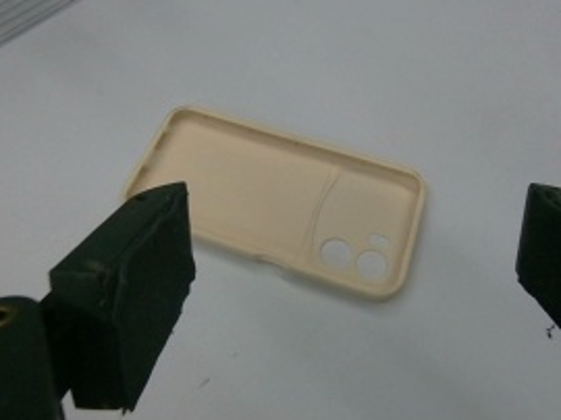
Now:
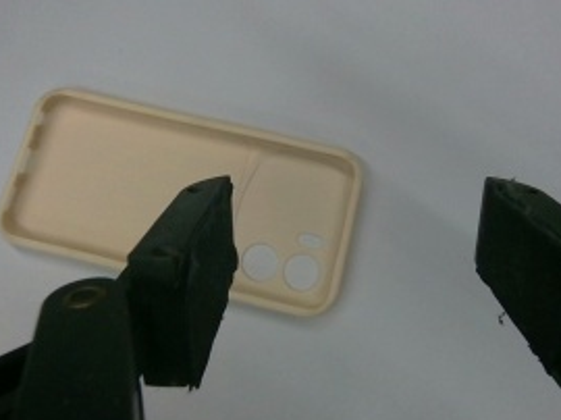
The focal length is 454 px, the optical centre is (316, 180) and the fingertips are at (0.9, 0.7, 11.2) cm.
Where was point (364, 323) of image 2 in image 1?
[427, 313]
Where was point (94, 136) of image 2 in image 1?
[207, 143]
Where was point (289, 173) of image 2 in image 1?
[364, 186]
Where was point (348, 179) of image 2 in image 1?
[413, 194]
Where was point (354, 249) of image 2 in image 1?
[418, 250]
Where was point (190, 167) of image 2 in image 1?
[281, 174]
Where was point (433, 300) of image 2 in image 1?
[488, 300]
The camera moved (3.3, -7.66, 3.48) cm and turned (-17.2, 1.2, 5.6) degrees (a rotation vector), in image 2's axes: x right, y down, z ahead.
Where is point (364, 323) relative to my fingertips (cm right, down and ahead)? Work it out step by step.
In image 1: (427, 313)
Lens distortion: small
With the camera's turn undone = (427, 313) rotated by (17.2, -1.2, -5.6) degrees = (418, 163)
Shift in y = 163 − 323 = -160 px
Pixels from centre = 163 − 180 = -17 px
Depth = (focal length × move down − pixels from centre × move ahead) / shift = (454 × (-7.66) − (-17) × 3.48) / (-160) = (-3477.64 − (-59.16)) / (-160) = -3418.48 / (-160) = 21.4 cm
Right of the camera = (x − centre x) × depth / focal length = (364 − 316) × 21.4 / 454 = 2.3 cm
Down from the camera = (y − centre y) × depth / focal length = (323 − 180) × 21.4 / 454 = 6.7 cm
From the fingertips = (right, down, depth) − fingertips = (2.3, 6.7, 21.4) − (0.9, 0.7, 11.2) = (1.4, 6.0, 10.2) cm
Is that point where the fingertips would close? no
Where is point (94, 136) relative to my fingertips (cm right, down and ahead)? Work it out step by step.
In image 1: (207, 143)
Lens distortion: small
With the camera's turn undone = (207, 143) rotated by (17.2, -1.2, -5.6) degrees = (178, 10)
Shift in y = 10 − 136 = -126 px
Pixels from centre = 10 − 180 = -170 px
Depth = (focal length × move down − pixels from centre × move ahead) / shift = (454 × (-7.66) − (-170) × 3.48) / (-126) = (-3477.64 − (-591.6)) / (-126) = -2886.04 / (-126) = 22.9 cm
Right of the camera = (x − centre x) × depth / focal length = (94 − 316) × 22.9 / 454 = -11.2 cm
Down from the camera = (y − centre y) × depth / focal length = (136 − 180) × 22.9 / 454 = -2.2 cm
From the fingertips = (right, down, depth) − fingertips = (-11.2, -2.2, 22.9) − (0.9, 0.7, 11.2) = (-12.1, -2.9, 11.7) cm
Is that point where the fingertips would close? no
